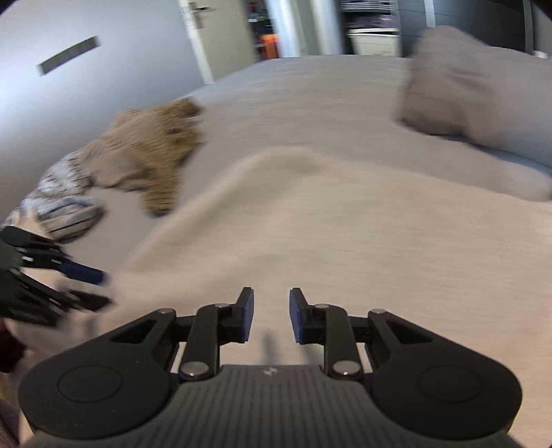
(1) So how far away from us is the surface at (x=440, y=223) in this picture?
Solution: From the lens, the surface at (x=440, y=223) is about 23.2 cm away.
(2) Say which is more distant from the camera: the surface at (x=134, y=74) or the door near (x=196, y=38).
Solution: From the camera's viewpoint, the farther of the surface at (x=134, y=74) and the door near (x=196, y=38) is the door near (x=196, y=38).
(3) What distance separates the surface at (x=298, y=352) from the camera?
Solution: The image puts the surface at (x=298, y=352) at a depth of 17.8 cm.
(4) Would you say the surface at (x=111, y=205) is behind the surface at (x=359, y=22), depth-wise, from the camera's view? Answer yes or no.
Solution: No
